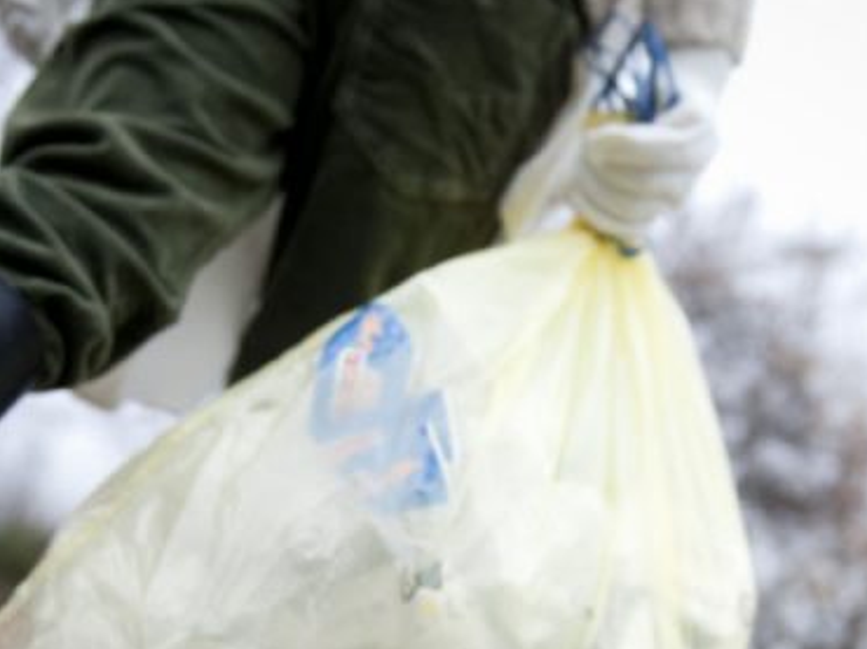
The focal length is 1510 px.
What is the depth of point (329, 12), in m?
1.011
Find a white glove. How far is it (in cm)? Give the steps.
Pixel: (652, 153)
Edge pixels: (594, 226), (729, 55)
Span in pixels = sqrt((729 - 594)**2 + (226 - 55)**2) = 218 px
True span ~ 15.4 cm
Depth = focal length * true span / span in pixels = 1510 * 15.4 / 218 = 106.7 cm
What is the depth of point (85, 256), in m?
0.872
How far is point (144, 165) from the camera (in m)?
0.885
